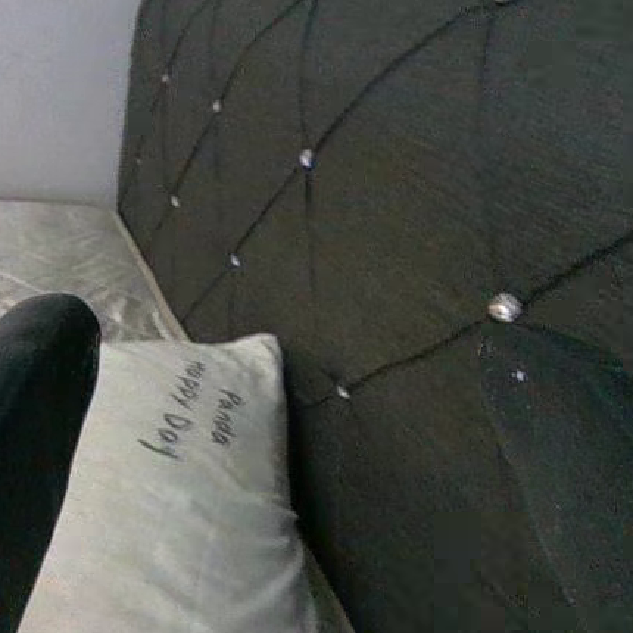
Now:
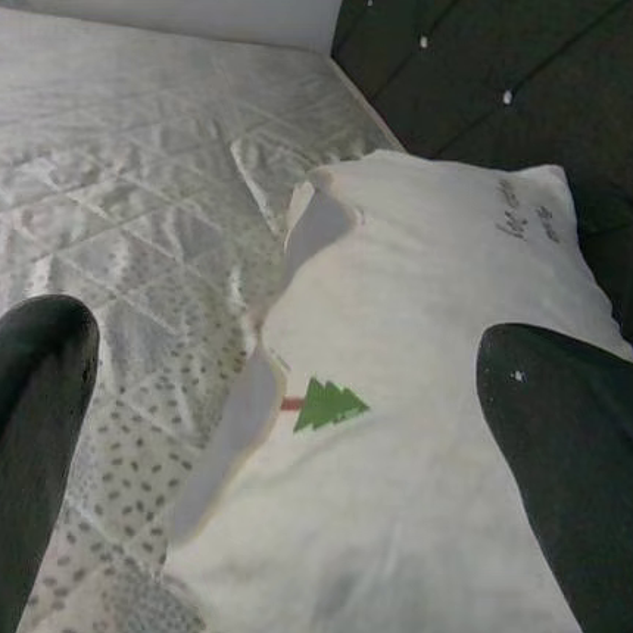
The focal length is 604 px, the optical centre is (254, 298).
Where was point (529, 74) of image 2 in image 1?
[242, 239]
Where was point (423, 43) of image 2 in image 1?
[173, 202]
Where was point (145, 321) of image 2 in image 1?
out of view
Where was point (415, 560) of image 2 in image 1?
out of view
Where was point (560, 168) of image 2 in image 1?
[271, 337]
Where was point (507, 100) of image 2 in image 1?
[233, 263]
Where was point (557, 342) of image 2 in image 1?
on the gripper
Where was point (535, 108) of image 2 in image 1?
[250, 273]
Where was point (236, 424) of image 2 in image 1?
out of view
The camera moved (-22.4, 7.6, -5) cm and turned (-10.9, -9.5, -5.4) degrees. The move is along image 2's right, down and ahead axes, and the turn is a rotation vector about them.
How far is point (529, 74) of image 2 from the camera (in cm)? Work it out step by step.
In image 1: (242, 239)
Lens distortion: small
With the camera's turn undone = (242, 239) rotated by (10.9, 9.5, 5.4) degrees = (356, 122)
Shift in x = 356 - 529 = -173 px
Pixels from centre = 356 - 254 = 102 px
Depth = (focal length * move right - pixels from centre * move ahead) / shift = (604 * (-22.4) - 102 * (-5)) / (-173) = (-13529.6 - (-510)) / (-173) = -13019.6 / (-173) = 75.3 cm
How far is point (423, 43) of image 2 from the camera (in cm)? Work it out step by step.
In image 1: (173, 202)
Lens distortion: small
With the camera's turn undone = (173, 202) rotated by (10.9, 9.5, 5.4) degrees = (288, 77)
Shift in x = 288 - 423 = -135 px
Pixels from centre = 288 - 254 = 34 px
Depth = (focal length * move right - pixels from centre * move ahead) / shift = (604 * (-22.4) - 34 * (-5)) / (-135) = (-13529.6 - (-170)) / (-135) = -13359.6 / (-135) = 99.0 cm
